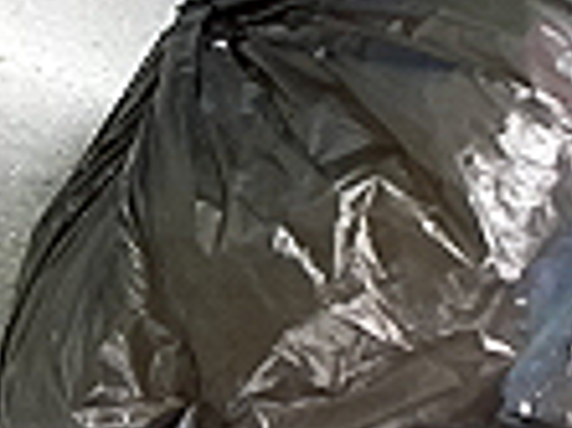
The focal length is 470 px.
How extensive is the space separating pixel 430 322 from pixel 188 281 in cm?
6.5

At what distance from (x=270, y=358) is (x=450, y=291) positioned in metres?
0.049

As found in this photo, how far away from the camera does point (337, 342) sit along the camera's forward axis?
4.62 inches

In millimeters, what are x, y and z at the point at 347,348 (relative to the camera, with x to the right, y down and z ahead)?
(15, 34, 118)

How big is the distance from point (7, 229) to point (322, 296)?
19.6 centimetres

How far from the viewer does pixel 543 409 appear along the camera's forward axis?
0.148 m

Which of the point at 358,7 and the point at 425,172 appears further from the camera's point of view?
the point at 358,7

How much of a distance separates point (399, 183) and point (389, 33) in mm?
46

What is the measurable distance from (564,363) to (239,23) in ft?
0.505

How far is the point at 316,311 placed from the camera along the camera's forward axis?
0.383 ft

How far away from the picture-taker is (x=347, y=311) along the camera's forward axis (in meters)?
0.117

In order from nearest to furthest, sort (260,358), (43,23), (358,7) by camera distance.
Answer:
(260,358) → (358,7) → (43,23)

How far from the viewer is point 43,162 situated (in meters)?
0.249

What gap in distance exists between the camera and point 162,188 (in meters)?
0.139

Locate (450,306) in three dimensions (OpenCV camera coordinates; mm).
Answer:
(42, 24, 121)

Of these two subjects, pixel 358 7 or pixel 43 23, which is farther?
pixel 43 23

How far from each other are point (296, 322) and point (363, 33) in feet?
0.278

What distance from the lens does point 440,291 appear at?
0.121m

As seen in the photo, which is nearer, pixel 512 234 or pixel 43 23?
pixel 512 234

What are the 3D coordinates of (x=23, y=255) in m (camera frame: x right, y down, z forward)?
(-0.140, 0.022, 0.242)

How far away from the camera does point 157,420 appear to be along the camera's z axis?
0.323 feet

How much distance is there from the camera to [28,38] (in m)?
0.250

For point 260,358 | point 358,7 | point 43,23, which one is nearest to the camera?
point 260,358
